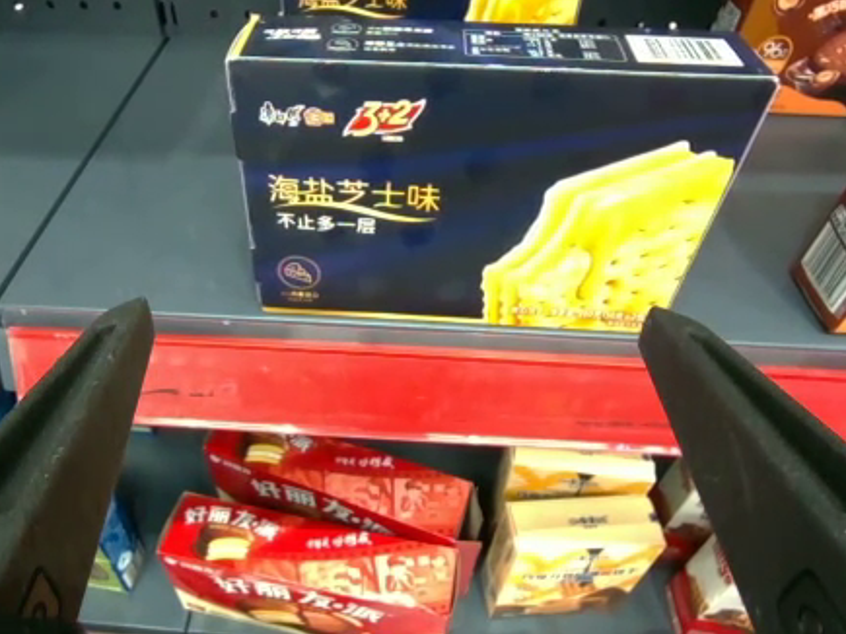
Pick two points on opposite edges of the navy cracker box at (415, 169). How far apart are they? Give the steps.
Actual size ~ 15.1 cm
Edge pixels: (242, 161), (728, 186)
Apparent size = sqrt((728 - 242)**2 + (186 - 161)**2) = 487 px
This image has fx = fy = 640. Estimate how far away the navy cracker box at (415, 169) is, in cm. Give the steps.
Distance from the camera = focal length * actual size / apparent size = 640 * 15.1 / 487 = 19.8 cm
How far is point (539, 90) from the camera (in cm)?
17.9
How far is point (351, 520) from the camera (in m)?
0.526
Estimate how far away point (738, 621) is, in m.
0.506
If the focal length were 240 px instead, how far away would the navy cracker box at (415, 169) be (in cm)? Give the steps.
Distance from the camera = focal length * actual size / apparent size = 240 * 15.1 / 487 = 7.4 cm
